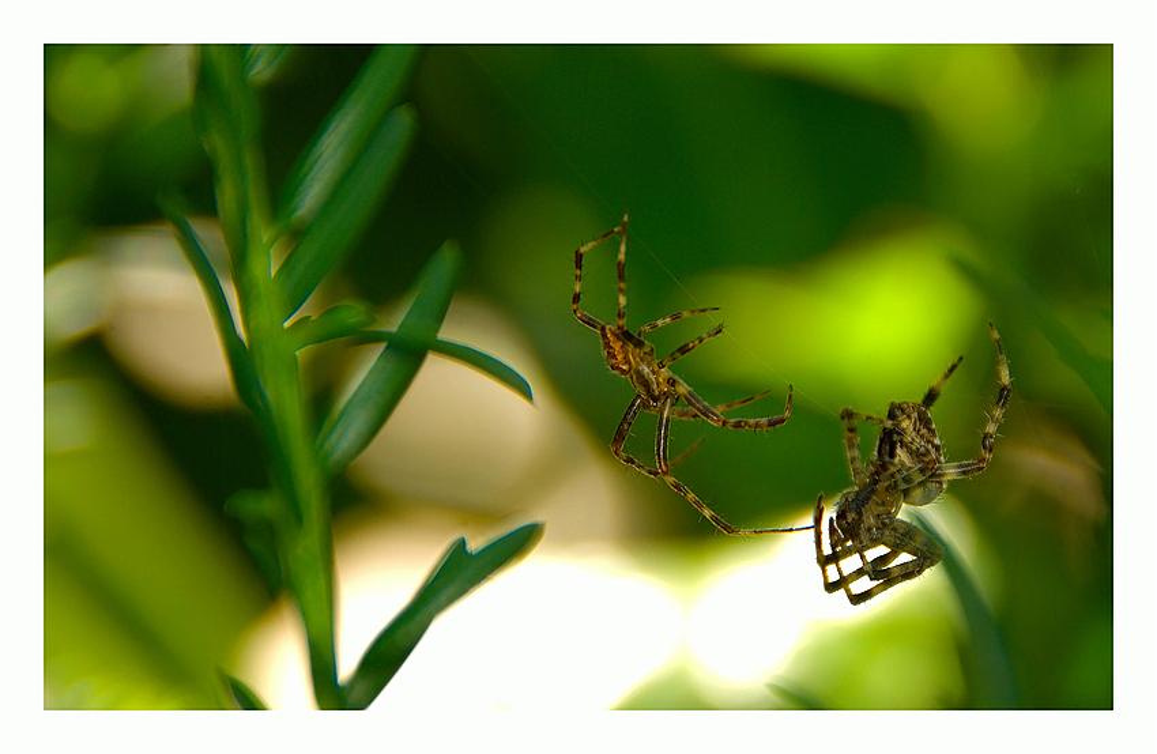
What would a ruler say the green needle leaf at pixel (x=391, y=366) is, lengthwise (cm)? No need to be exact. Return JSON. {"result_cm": 2}
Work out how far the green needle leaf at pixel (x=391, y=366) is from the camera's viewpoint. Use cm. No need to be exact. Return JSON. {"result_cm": 7}
